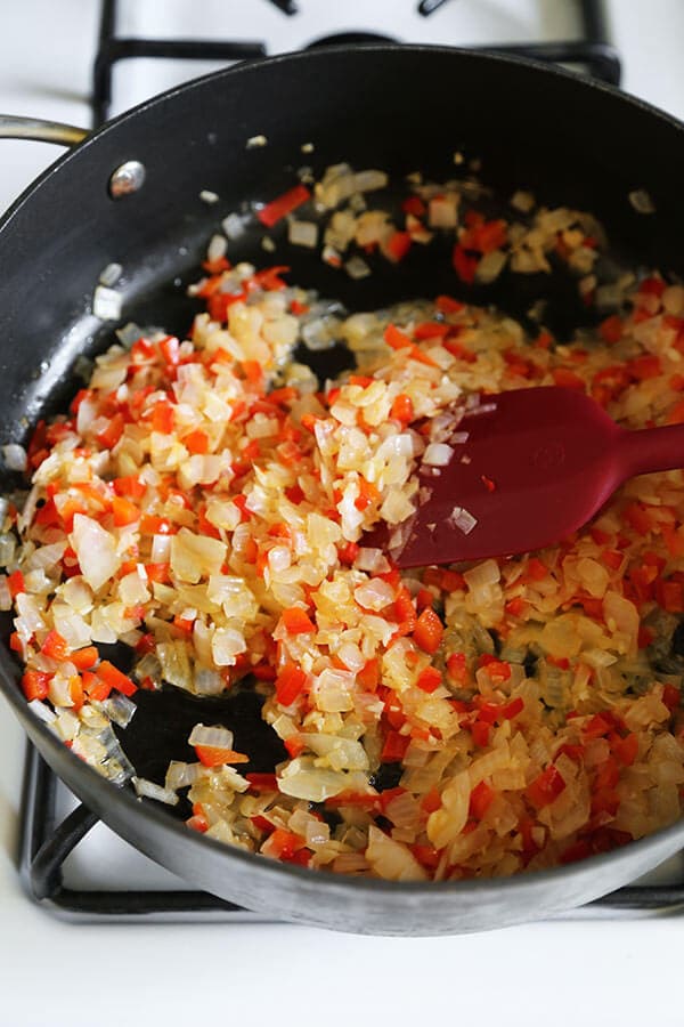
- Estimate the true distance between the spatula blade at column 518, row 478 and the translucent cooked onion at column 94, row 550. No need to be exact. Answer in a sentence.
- The straight-line distance between the spatula blade at column 518, row 478 and the translucent cooked onion at column 94, row 550 is 139 mm.
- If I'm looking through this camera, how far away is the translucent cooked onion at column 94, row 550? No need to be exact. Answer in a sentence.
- From the lens, the translucent cooked onion at column 94, row 550 is about 559 mm away.
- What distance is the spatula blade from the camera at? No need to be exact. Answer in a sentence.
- From the lens, the spatula blade is about 563 mm away.
